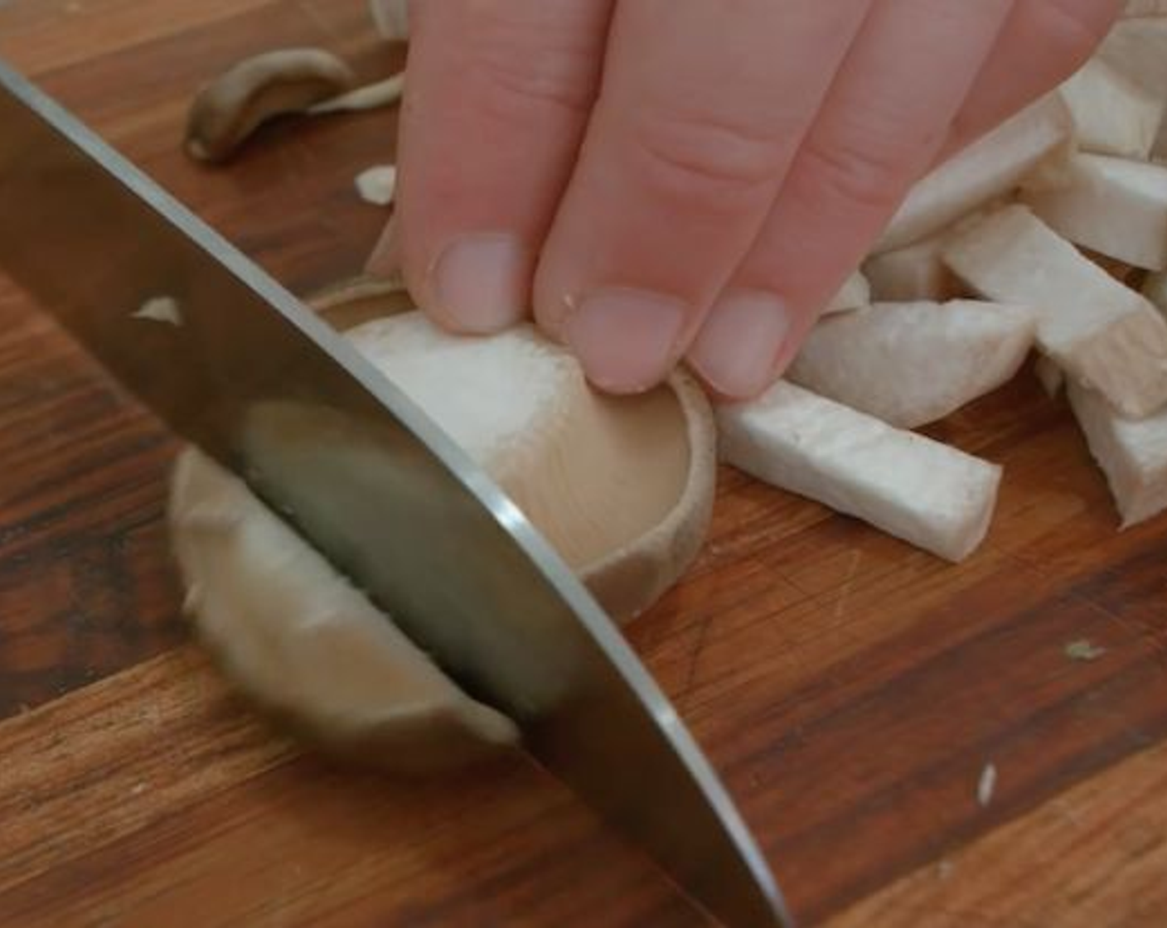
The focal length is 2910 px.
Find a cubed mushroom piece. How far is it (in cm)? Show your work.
Position in the image: (863, 467)
Edge pixels: (718, 411), (991, 516)
Size in the image = √((991 - 718)² + (516 - 411)²) = 292 px
True size ≈ 3.2 cm
Depth = focal length × true size / size in the image = 2910 × 3.2 / 292 = 31.9 cm
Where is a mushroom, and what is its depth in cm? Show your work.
Position in the image: (535, 457)
Edge pixels: (222, 659), (698, 388)
Size in the image = √((698 - 222)² + (659 - 388)²) = 548 px
True size ≈ 5.8 cm
Depth = focal length × true size / size in the image = 2910 × 5.8 / 548 = 30.8 cm
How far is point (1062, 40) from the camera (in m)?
0.317
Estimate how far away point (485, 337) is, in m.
0.320
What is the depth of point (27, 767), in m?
0.300
